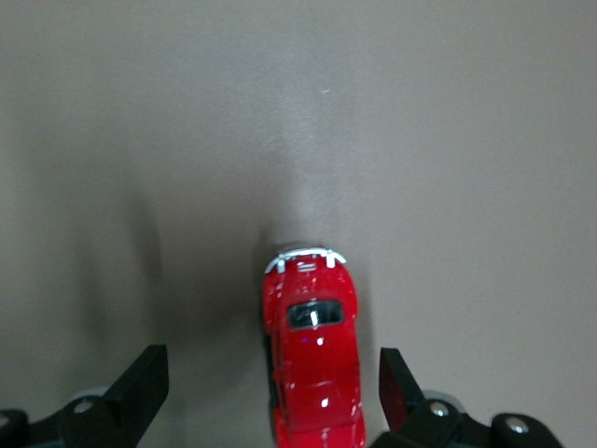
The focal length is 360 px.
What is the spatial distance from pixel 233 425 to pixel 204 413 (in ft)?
0.06

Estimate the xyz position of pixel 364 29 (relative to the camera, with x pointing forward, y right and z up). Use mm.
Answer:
(178, 32, 98)

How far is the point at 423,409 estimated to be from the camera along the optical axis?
4.11 inches

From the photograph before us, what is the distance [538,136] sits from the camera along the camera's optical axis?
7.81 inches

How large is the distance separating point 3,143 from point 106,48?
6.3 cm

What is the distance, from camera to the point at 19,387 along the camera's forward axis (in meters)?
0.17

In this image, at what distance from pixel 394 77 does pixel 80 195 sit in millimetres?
164

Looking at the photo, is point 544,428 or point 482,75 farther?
point 482,75

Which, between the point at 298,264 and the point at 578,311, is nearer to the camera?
the point at 298,264

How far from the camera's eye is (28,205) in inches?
6.52

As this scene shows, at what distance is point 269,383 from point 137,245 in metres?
0.10

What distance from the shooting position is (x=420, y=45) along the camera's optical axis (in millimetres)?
183

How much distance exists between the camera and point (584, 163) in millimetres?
204

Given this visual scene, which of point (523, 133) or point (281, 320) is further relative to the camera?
point (523, 133)

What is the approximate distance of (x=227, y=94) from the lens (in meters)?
0.17

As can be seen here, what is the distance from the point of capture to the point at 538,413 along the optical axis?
0.717ft

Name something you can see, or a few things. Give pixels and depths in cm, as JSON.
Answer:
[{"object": "toy", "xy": [314, 358], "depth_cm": 15.0}]

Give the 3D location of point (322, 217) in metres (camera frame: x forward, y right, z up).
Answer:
(0.186, 0.011, 0.004)
